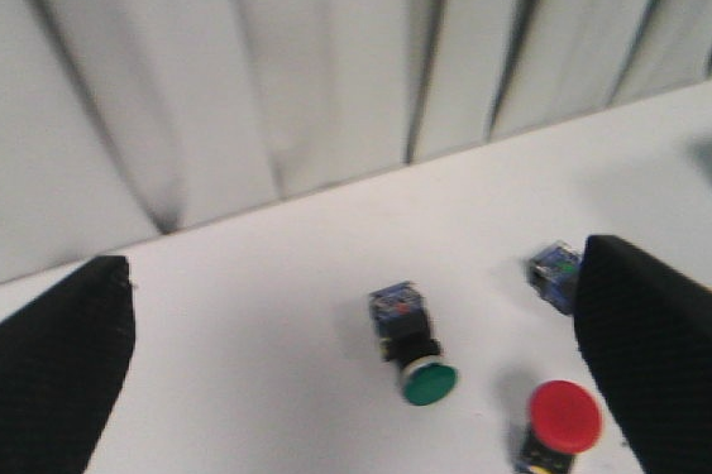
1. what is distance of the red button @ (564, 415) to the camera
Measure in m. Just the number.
0.336
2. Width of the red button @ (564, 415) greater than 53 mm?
no
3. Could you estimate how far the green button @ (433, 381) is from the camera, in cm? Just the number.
40.2
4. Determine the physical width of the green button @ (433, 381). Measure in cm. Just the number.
3.7
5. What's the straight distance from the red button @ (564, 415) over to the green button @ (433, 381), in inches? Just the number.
3.6
